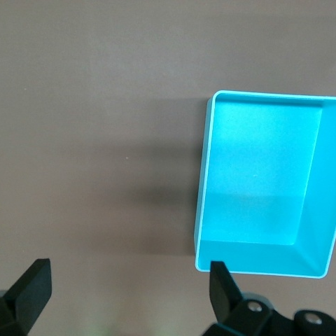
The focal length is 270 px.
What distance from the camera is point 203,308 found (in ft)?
2.09

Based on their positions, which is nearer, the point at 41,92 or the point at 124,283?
the point at 41,92

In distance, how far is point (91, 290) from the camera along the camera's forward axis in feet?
2.03

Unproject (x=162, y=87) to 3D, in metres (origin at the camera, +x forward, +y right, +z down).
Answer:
(0.513, -0.010, -0.151)

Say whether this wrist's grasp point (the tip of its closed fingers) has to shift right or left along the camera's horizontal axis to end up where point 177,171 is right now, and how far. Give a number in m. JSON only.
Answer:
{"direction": "right", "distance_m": 0.040}

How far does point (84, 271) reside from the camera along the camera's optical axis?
1.986 feet

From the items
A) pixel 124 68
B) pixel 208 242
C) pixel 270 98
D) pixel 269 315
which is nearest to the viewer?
pixel 269 315

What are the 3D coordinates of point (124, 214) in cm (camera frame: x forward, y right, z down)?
(57.3, -9.4, 9.9)

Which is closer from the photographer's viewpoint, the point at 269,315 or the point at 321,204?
the point at 269,315

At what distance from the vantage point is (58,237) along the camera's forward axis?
1.912 ft

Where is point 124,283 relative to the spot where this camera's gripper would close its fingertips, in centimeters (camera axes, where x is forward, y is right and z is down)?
(45.2, -8.0, 20.4)

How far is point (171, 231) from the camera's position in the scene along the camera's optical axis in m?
0.59

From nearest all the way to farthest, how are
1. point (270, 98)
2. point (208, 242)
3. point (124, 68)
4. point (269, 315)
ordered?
point (269, 315) → point (270, 98) → point (124, 68) → point (208, 242)

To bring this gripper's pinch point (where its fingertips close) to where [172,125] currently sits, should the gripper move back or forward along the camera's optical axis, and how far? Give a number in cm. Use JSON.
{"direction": "forward", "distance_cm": 36.8}

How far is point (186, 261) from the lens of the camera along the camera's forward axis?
604 mm

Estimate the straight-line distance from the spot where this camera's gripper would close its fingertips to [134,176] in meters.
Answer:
0.40

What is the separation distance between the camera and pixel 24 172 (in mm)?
545

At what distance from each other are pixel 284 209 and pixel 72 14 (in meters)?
0.56

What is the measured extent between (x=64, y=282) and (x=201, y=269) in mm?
331

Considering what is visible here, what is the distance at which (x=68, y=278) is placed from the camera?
0.61m

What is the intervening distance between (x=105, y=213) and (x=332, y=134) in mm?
460

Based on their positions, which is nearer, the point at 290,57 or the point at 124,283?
the point at 290,57

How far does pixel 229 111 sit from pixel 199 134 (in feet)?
0.23

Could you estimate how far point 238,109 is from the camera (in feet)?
1.72

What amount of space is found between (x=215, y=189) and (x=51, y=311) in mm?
490

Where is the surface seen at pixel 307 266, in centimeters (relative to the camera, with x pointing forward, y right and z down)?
(53.2, 26.6, 18.9)

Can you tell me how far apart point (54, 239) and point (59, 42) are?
0.41 meters
